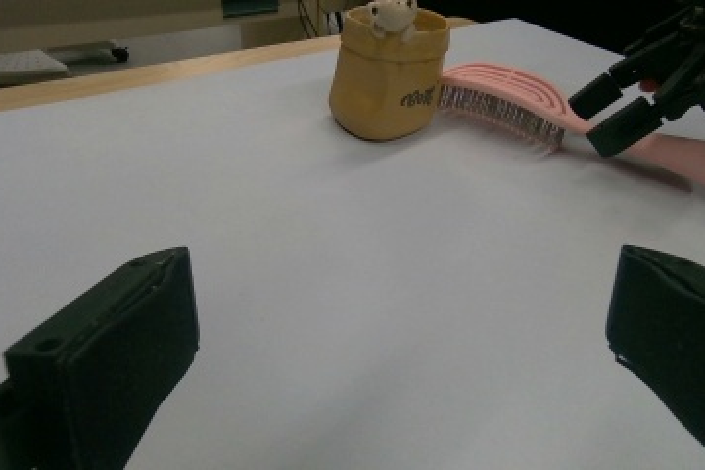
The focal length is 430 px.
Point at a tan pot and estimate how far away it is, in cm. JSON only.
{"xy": [382, 96], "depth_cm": 29.3}
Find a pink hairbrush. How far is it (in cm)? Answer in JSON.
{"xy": [496, 93], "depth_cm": 32.6}
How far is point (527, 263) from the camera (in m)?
0.236
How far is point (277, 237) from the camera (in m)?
0.232
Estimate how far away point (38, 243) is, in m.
0.213
